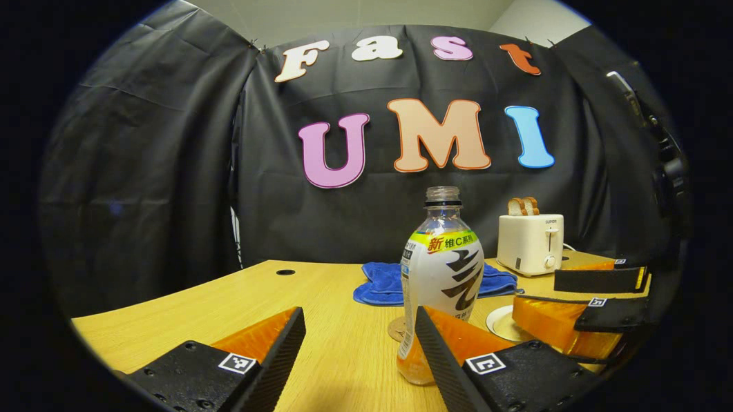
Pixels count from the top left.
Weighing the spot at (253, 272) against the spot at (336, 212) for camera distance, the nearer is the spot at (253, 272).
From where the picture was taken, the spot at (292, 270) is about 61 cm away.
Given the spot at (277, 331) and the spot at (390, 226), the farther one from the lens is the spot at (390, 226).
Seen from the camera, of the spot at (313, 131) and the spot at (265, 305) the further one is the spot at (313, 131).
